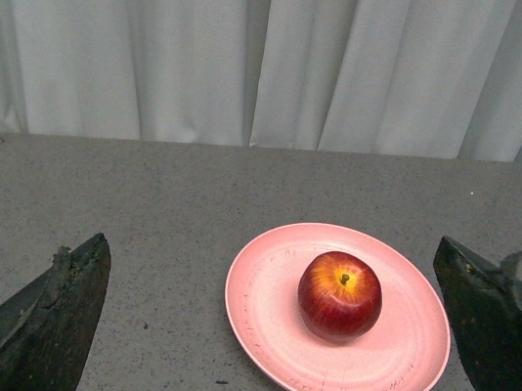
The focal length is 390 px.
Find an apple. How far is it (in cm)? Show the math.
Position in the image: (338, 295)
Edge pixels: (300, 278), (378, 317)
Apparent size = √((378 - 300)² + (317 - 278)²) = 87 px
Real size ≈ 7.6 cm
Distance = focal length · real size / apparent size = 390 · 7.6 / 87 = 34.1 cm
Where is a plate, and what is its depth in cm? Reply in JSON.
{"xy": [393, 364], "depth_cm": 36.7}
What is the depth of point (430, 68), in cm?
63.1
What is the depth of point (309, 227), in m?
0.49
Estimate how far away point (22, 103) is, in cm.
67.6
